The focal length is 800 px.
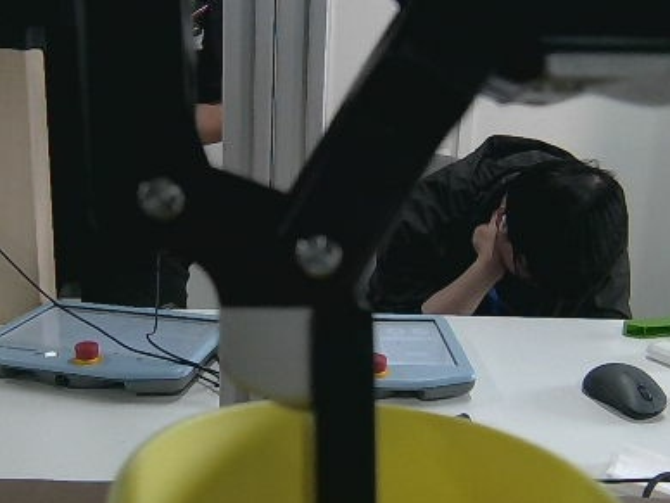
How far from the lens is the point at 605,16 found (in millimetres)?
125

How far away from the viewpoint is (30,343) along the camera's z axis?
1013 mm

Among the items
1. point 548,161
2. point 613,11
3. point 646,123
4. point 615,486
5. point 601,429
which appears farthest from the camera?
point 646,123

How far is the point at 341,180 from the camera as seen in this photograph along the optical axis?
0.421 feet

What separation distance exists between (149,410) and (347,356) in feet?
2.701

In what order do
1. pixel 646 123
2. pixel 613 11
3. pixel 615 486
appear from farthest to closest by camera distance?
pixel 646 123
pixel 615 486
pixel 613 11

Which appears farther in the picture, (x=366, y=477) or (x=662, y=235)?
(x=662, y=235)

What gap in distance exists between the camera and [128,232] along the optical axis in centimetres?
12.8

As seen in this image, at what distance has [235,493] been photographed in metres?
0.127

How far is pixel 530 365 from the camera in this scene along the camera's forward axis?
3.590 feet

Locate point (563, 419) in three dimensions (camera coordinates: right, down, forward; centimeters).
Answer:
(26.1, 19.2, 94.2)

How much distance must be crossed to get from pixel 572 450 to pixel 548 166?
24.86 inches

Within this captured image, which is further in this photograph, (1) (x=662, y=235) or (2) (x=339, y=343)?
(1) (x=662, y=235)

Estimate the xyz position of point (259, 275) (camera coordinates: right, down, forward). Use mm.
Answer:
(-12, 4, 132)

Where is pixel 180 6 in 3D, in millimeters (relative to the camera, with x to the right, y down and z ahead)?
(-24, -39, 126)

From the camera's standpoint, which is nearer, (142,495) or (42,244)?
(142,495)

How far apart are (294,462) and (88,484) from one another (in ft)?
1.561

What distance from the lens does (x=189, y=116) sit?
0.417 ft

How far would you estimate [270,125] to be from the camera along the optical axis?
1.592 feet

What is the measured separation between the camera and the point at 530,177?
138.2cm

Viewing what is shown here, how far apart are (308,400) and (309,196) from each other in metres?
0.037

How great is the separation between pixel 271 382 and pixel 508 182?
4.657ft

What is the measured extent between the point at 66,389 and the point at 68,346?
7.5 cm
